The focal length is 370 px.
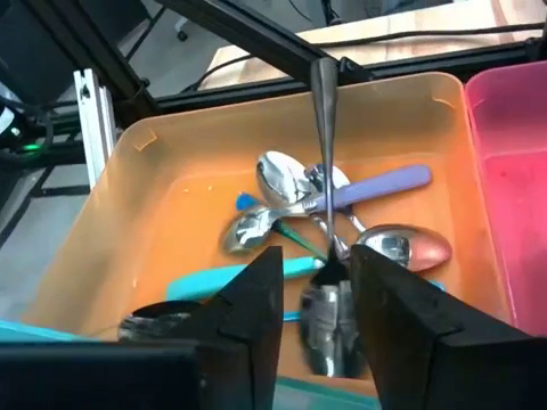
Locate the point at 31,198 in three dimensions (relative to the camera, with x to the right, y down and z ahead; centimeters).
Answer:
(-126.3, -3.3, 198.0)

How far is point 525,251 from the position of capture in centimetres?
21.2

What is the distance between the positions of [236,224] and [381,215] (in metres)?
0.107

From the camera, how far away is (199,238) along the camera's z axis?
0.982 feet

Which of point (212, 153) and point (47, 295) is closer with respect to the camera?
point (47, 295)

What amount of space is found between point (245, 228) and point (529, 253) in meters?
0.183

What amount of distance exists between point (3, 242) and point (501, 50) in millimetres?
2150

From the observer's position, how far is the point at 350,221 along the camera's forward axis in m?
0.259

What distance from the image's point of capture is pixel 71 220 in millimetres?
1764

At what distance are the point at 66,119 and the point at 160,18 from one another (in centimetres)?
290.2

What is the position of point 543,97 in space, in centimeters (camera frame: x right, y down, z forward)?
(16.8, -6.7, 22.3)

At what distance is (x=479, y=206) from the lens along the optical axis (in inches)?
6.90

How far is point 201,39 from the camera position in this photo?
245.8 centimetres

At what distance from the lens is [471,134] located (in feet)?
0.640

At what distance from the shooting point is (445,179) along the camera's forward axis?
25.4cm

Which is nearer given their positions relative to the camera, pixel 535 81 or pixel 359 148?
pixel 535 81

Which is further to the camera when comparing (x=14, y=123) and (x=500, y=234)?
(x=14, y=123)
